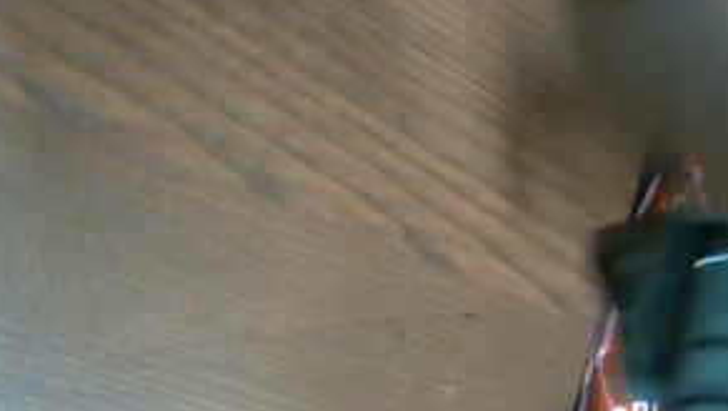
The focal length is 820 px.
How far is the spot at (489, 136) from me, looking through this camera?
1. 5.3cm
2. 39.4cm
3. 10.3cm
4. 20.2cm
2. 39.4cm
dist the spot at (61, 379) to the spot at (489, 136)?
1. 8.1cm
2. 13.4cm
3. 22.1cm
3. 22.1cm
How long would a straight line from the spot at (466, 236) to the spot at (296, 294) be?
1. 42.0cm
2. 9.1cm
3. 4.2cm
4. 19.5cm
2. 9.1cm
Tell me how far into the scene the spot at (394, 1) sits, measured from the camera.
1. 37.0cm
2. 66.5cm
1. 37.0cm
